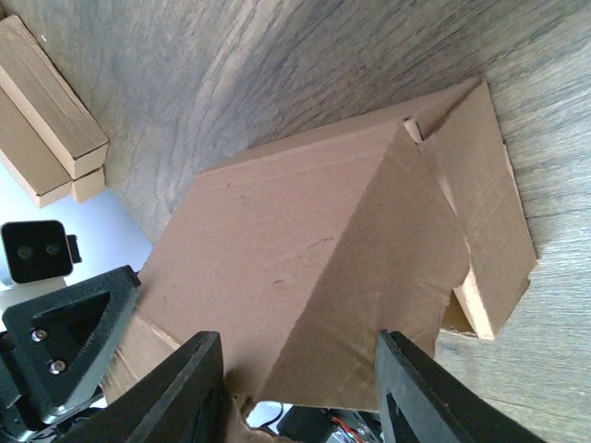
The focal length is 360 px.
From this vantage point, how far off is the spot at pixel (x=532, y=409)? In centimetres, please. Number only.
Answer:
22.6
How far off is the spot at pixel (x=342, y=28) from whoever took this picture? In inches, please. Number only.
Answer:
6.5
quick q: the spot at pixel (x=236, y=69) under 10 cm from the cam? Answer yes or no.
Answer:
no
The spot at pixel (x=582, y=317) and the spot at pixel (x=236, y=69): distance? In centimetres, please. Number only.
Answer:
23.3
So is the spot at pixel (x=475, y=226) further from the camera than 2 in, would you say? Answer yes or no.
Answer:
yes
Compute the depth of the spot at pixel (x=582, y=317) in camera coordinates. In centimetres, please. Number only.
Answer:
16.8
